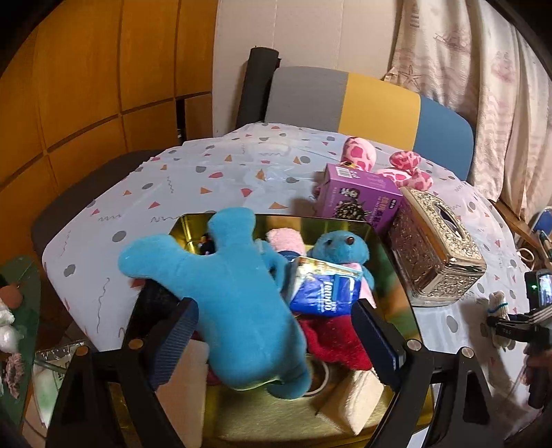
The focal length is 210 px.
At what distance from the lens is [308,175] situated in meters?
0.495

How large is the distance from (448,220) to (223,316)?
334mm

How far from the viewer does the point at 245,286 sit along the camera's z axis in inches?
6.73

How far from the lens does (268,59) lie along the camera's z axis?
0.861 m

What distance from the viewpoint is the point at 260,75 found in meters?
0.905

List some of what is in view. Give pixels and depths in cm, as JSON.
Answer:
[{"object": "gold tray", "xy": [386, 270], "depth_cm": 24.2}, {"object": "blue plush toy", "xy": [228, 303], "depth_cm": 15.9}]

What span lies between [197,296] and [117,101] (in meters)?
0.964

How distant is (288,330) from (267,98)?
46.45 inches

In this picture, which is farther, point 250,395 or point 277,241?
point 277,241

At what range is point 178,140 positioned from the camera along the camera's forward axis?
42.08 inches

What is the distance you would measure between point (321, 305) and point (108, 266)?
31.9cm

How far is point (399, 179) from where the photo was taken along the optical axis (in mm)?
366

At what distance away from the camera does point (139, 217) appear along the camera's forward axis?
0.358 metres

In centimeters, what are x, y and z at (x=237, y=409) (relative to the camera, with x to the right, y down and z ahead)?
(-3.5, 16.1, 15.2)

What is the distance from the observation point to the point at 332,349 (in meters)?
0.162

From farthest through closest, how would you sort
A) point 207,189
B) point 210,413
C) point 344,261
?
1. point 207,189
2. point 344,261
3. point 210,413

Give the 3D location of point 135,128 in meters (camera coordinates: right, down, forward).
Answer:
(-0.652, -0.528, 0.731)

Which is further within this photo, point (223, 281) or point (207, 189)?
point (207, 189)
